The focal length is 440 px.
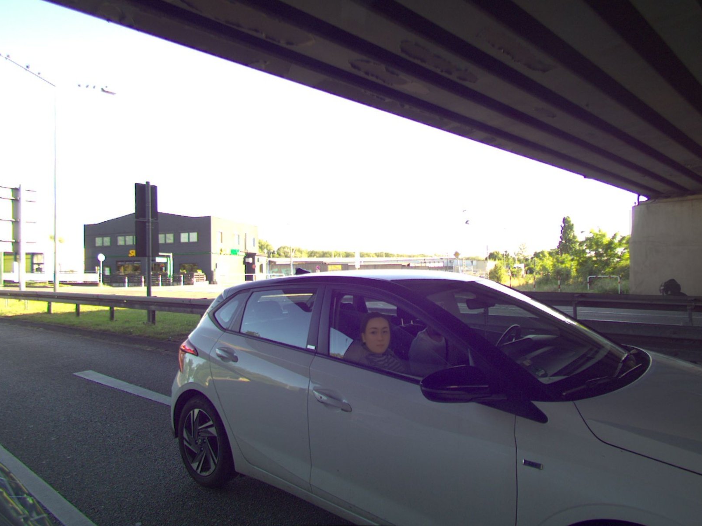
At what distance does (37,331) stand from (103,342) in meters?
3.70

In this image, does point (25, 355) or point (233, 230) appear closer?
point (25, 355)

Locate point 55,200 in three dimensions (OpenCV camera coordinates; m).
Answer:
(-12.96, -2.66, 19.12)

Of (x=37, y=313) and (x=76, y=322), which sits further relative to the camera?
(x=37, y=313)

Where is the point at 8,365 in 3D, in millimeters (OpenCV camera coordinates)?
(-5526, 1610, 7045)

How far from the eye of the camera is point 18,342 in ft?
30.9

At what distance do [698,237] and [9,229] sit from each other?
32.0m

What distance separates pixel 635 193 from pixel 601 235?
31.3 meters

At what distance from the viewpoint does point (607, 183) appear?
18.2 m

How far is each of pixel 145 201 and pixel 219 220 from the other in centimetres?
3927

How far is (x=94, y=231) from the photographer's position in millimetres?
52495

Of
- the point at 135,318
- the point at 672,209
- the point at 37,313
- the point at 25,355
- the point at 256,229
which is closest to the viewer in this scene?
the point at 25,355

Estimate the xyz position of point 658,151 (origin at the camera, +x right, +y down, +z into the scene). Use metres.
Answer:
(11.14, -3.95, 15.88)

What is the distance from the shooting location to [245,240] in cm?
5444

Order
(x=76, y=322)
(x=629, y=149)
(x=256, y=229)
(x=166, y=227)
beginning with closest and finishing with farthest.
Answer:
(x=76, y=322)
(x=629, y=149)
(x=166, y=227)
(x=256, y=229)

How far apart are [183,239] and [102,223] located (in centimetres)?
1143

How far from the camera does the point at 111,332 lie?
954 centimetres

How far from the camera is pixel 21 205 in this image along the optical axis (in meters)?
20.9

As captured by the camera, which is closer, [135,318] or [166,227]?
[135,318]

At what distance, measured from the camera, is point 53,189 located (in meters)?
19.1

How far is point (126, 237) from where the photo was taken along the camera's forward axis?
51191mm

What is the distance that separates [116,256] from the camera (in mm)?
51409

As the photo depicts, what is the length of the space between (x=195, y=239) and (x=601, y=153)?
139ft
